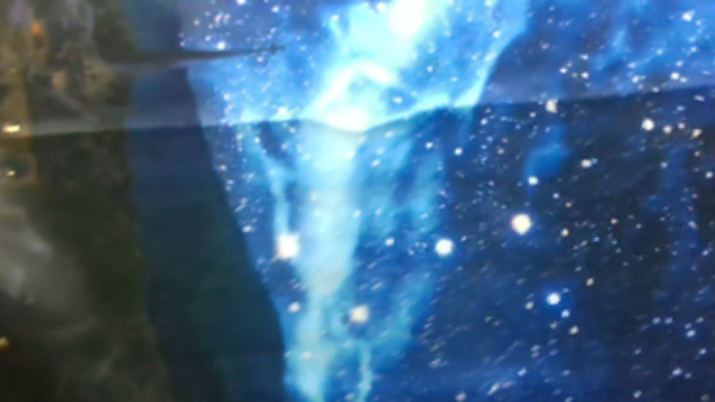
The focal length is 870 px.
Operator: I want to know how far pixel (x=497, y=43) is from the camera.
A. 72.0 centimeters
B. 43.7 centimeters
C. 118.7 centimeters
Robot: B. 43.7 centimeters
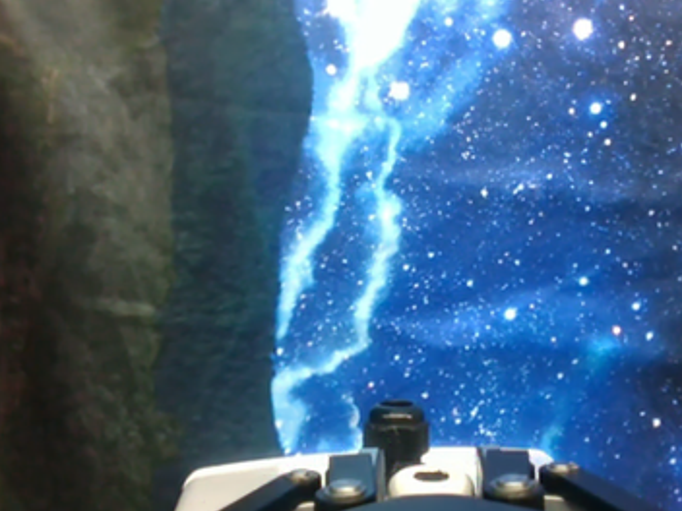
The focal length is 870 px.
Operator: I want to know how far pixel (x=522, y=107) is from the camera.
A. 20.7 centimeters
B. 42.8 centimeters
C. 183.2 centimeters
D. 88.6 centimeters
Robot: B. 42.8 centimeters
